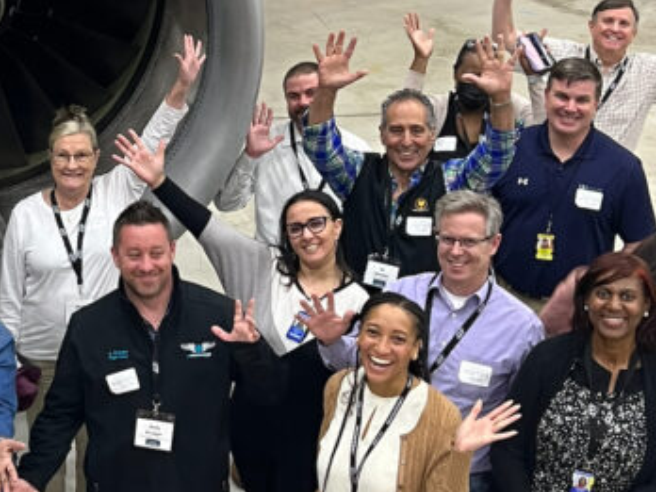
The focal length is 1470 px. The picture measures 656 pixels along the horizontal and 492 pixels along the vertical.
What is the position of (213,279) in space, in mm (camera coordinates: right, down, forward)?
(-551, 164, 7109)

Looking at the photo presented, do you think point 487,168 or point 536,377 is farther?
point 487,168

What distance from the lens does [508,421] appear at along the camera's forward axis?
3.72 meters

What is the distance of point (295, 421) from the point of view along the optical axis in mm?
4263

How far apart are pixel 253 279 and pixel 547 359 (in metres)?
1.00

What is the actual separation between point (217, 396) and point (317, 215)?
1.91 ft

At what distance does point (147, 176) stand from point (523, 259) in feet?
4.38

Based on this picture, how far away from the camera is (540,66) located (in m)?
5.93

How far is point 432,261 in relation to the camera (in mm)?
4702

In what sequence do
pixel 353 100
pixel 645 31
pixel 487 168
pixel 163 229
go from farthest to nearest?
pixel 645 31, pixel 353 100, pixel 487 168, pixel 163 229

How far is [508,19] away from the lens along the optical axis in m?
6.12

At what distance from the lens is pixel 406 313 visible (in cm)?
363

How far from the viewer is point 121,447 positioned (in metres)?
3.97

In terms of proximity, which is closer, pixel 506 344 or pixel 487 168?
pixel 506 344

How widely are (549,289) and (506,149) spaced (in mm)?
491

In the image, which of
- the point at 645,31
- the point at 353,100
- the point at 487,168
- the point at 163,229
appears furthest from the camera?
the point at 645,31

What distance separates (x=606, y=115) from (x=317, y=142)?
1.50m

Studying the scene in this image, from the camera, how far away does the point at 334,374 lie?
4021 millimetres

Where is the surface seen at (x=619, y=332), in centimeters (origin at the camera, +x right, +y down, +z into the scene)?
(72, 21, 380)

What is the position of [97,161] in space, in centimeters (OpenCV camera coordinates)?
(-77, -28, 484)

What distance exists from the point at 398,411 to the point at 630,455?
605 millimetres

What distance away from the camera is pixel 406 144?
4.69m

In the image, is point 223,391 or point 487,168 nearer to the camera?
point 223,391
